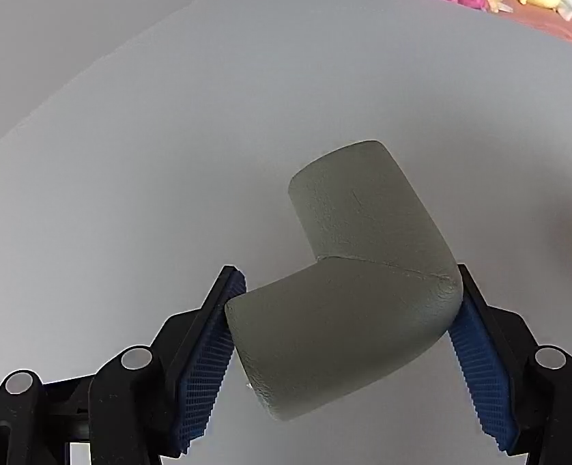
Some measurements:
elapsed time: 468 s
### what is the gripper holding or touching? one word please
foam

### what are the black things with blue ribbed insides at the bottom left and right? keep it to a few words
the gripper's fingers

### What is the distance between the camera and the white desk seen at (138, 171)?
The camera is 257mm from the white desk seen at (138, 171).

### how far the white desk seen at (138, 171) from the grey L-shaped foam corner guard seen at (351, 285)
Somewhere around 200mm.

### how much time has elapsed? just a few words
468 seconds

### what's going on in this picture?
a black gripper with blue ribbed pads has a grey l-shaped foam piece between its fingers, above a plain pale surface.

